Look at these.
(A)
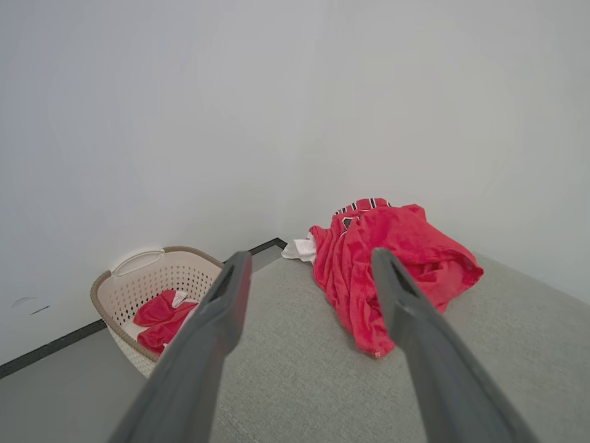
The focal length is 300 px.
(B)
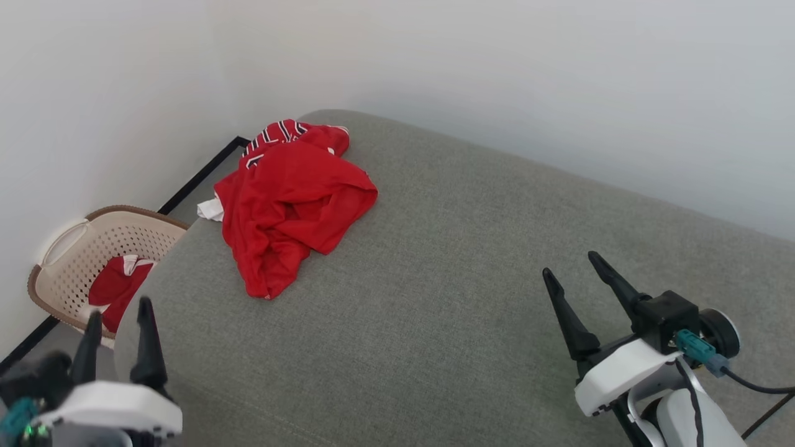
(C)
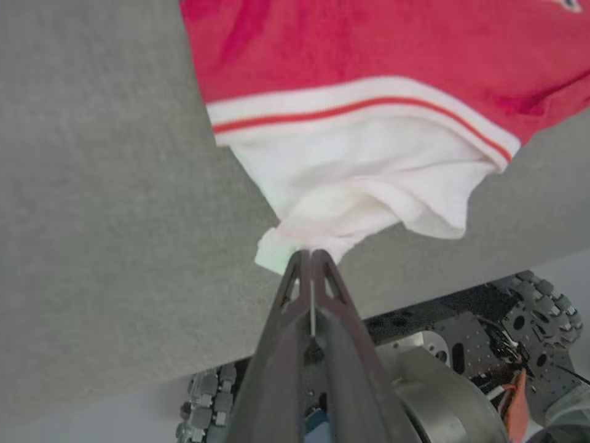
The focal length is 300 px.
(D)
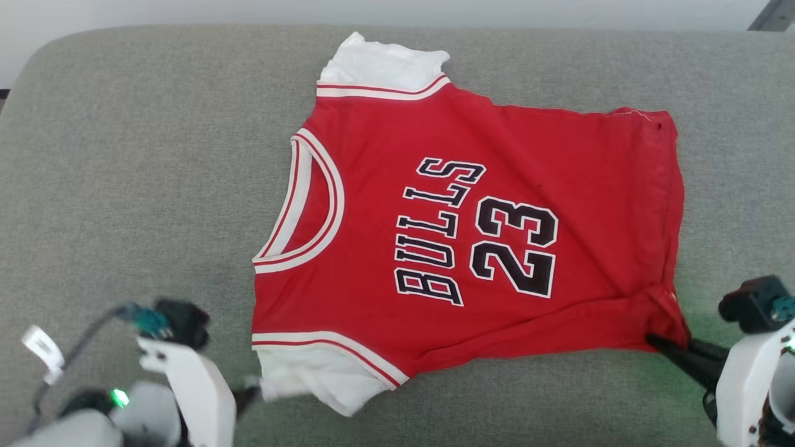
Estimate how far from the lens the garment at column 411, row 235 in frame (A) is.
37.1 cm.
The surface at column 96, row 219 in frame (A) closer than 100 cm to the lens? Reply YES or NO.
YES
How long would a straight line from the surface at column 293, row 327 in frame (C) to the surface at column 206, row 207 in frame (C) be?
I get 8.9 cm.
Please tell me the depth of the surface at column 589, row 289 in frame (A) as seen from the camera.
Close to 55.9 cm.
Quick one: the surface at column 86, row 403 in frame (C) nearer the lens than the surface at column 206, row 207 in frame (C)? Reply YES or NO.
NO
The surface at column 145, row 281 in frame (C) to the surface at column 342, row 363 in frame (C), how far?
11.9 cm or so.
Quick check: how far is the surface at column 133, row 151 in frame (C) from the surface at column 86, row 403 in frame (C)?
Roughly 14.3 cm.
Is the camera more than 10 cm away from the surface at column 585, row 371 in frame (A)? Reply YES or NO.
YES
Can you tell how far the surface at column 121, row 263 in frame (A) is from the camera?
65.2 cm.
